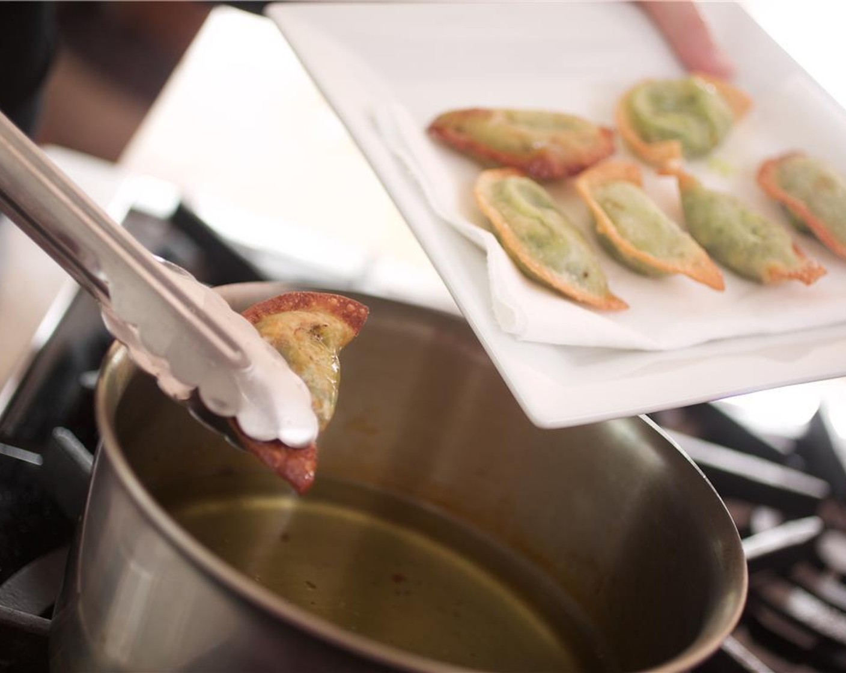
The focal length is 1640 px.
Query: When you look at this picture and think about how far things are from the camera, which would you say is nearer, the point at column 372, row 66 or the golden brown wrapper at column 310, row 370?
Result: Between the point at column 372, row 66 and the golden brown wrapper at column 310, row 370, the lens is nearest to the golden brown wrapper at column 310, row 370.
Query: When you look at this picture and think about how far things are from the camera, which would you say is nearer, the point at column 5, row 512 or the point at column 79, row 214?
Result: Between the point at column 5, row 512 and the point at column 79, row 214, the lens is nearest to the point at column 79, row 214.
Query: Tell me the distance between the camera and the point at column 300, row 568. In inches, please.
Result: The point at column 300, row 568 sits 30.6 inches from the camera.
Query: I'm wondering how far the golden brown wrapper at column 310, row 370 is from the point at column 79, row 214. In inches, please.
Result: The direct distance between the point at column 79, row 214 and the golden brown wrapper at column 310, row 370 works out to 4.7 inches.
